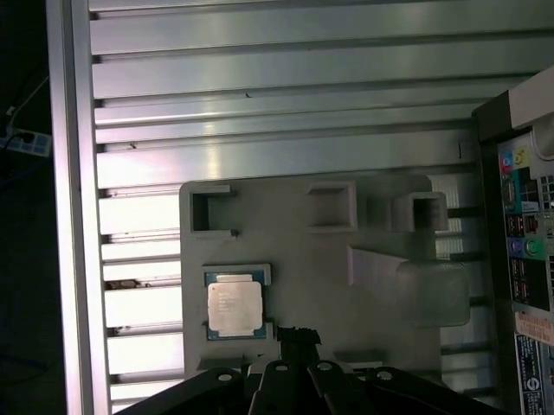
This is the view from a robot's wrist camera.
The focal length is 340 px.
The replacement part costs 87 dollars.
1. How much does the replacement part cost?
87 dollars
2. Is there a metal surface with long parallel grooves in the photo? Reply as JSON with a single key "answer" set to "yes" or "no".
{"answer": "yes"}
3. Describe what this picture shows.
A dark gripper reaches over a grey fixture holding a computer processor on a slotted metal surface, with computer equipment with coloured ports at the right edge.
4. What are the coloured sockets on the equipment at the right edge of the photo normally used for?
plugging in cables
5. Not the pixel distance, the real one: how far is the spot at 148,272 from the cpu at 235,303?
About 3.2 inches apart.
